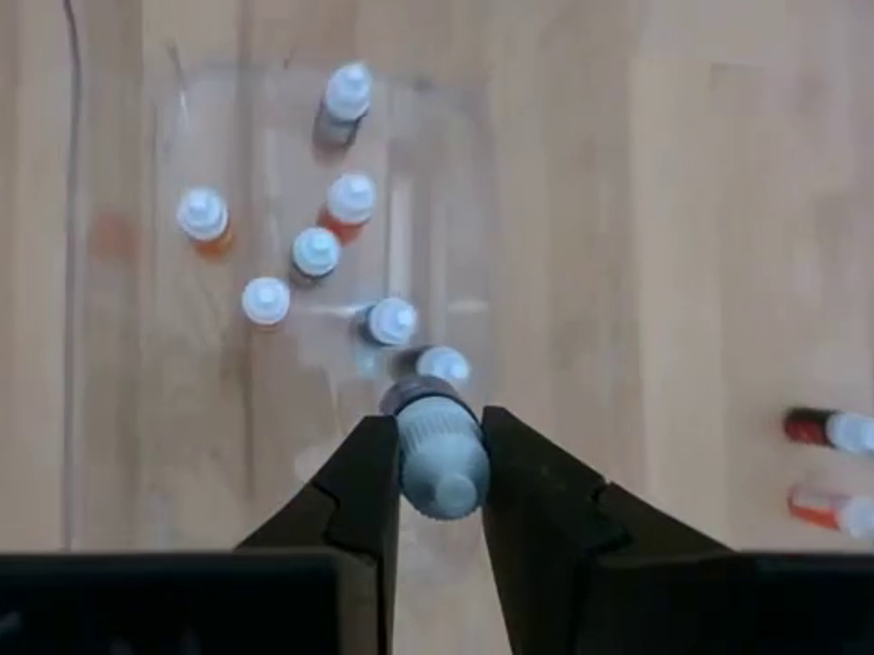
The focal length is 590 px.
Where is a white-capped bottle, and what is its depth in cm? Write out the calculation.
Location: (346, 100)
Opposite edges: (322, 98), (367, 113)
Size in pixels = √((367 − 322)² + (113 − 98)²) = 47 px
Real size ≈ 1.8 cm
Depth = focal length × real size ÷ size in pixels = 590 × 1.8 ÷ 47 = 22.6 cm
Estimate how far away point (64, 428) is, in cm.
23.1
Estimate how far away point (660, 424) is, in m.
0.286
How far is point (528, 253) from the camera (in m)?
0.278
